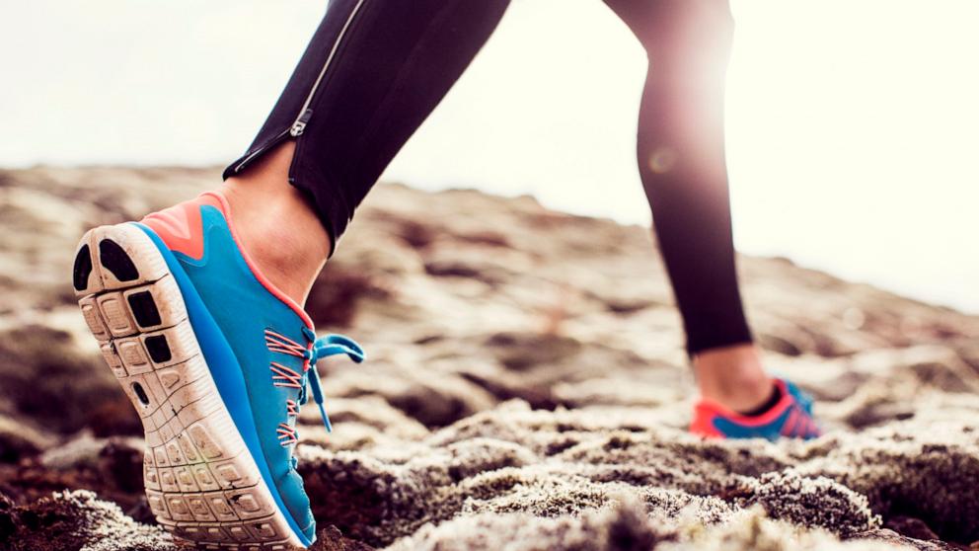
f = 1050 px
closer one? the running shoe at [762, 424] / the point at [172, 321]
Should be the point at [172, 321].
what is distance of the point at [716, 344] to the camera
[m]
Approximately 1.282 meters.
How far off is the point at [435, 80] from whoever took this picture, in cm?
The point at [435, 80] sits about 89.0 centimeters away.
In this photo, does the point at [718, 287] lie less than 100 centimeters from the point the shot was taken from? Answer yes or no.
No
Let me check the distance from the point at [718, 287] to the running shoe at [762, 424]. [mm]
179 millimeters
